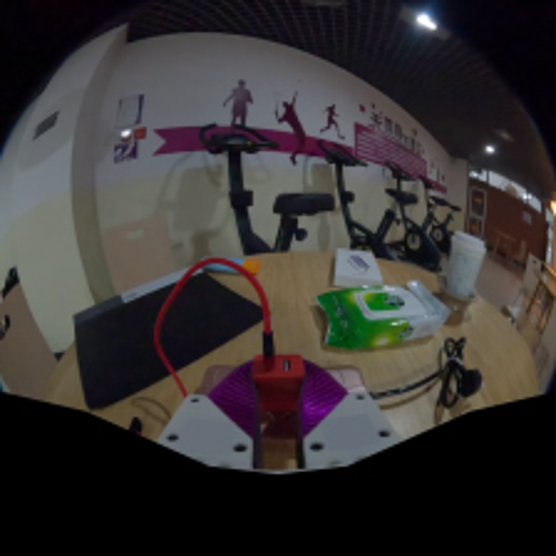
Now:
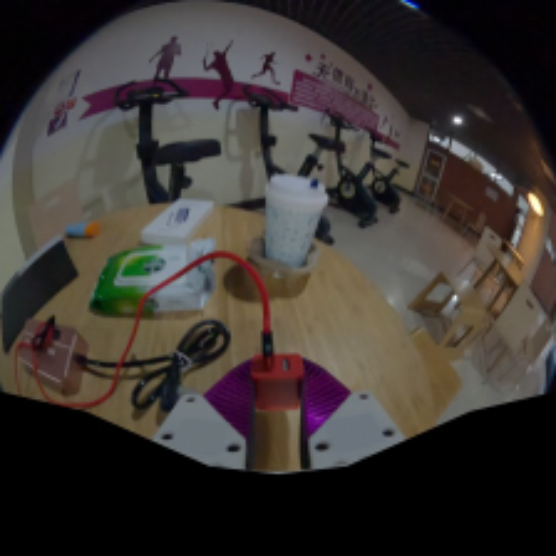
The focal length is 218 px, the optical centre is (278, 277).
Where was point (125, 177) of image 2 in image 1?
[208, 226]
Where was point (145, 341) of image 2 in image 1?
[409, 363]
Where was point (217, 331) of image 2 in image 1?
[457, 343]
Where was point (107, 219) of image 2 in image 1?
[256, 259]
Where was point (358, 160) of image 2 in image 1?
[417, 210]
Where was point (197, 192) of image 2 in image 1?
hidden
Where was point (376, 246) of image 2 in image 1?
hidden
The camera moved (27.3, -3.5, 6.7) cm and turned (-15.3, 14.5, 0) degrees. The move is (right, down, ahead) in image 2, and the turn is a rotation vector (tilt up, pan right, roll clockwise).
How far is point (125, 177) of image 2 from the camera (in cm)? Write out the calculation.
In image 1: (208, 226)
Lens distortion: too large to triangulate
Estimated depth ≈ 127.6 cm
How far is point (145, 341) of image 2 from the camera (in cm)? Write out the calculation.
In image 1: (409, 363)
Lens distortion: too large to triangulate
Estimated depth ≈ 22.3 cm
